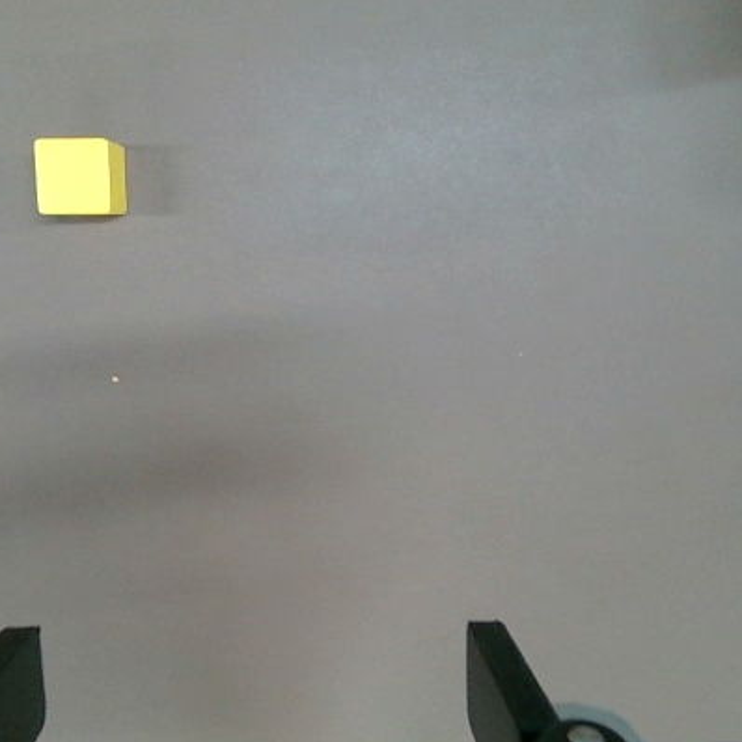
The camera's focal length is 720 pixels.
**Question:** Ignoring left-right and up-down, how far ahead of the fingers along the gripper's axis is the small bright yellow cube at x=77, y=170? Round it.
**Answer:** 34 centimeters

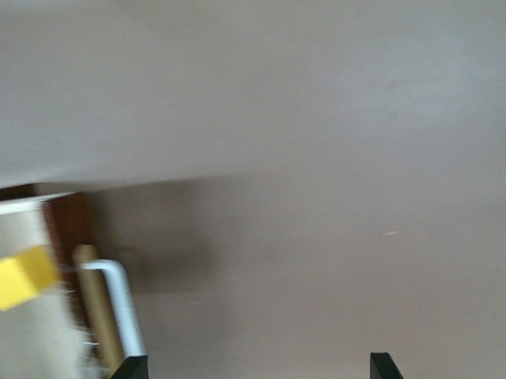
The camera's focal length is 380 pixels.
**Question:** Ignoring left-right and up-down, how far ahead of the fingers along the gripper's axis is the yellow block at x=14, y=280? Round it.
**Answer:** 23 centimeters

